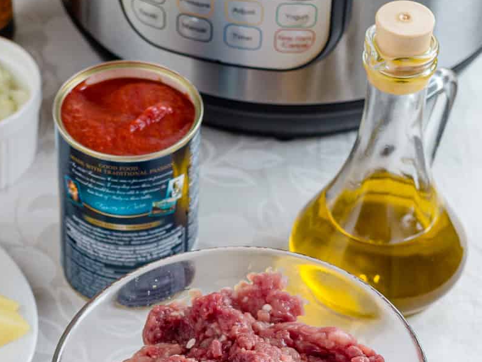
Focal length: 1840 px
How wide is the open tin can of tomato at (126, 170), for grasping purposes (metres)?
0.078 metres
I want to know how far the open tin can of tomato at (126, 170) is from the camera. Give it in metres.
0.984 metres
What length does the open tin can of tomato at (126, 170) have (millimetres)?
131 millimetres
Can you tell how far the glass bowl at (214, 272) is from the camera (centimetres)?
97.7 centimetres
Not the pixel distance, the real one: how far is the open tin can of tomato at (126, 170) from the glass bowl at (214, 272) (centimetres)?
7.3 centimetres
